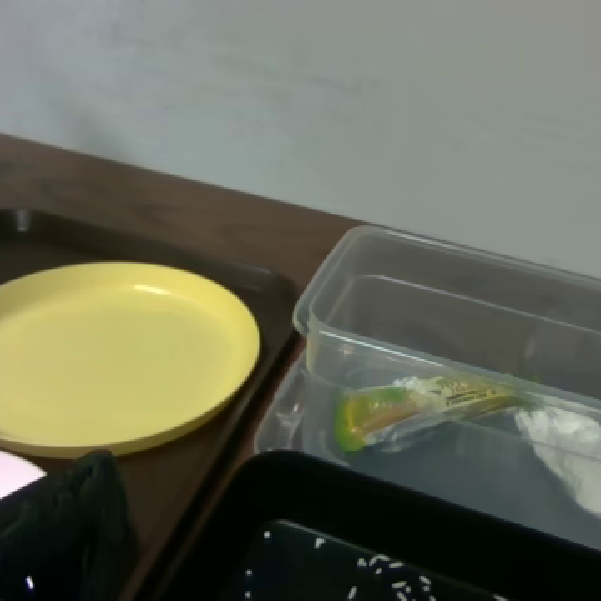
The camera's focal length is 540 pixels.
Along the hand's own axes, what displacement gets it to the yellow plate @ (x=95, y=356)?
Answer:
183 mm to the left, 107 mm down, 226 mm forward.
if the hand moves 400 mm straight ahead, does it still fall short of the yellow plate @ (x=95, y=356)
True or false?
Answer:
False.
